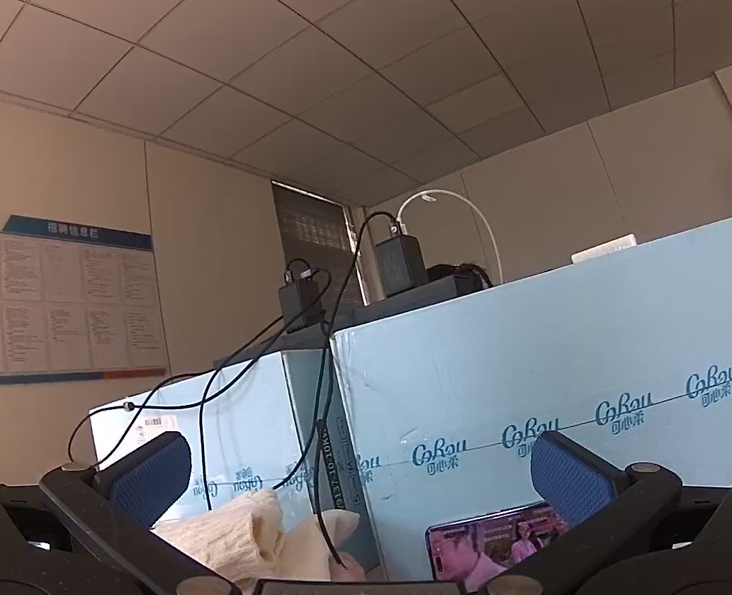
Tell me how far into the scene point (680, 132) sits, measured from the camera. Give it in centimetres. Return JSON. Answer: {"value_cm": 351}
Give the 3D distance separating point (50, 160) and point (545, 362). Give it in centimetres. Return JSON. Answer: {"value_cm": 269}
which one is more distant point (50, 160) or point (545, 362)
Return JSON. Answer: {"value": "point (50, 160)"}
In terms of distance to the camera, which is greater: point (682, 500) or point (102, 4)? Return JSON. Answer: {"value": "point (102, 4)"}
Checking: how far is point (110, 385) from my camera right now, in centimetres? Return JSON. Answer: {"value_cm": 232}
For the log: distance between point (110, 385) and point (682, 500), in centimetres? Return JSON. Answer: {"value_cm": 261}
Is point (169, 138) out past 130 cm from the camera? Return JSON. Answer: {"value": true}
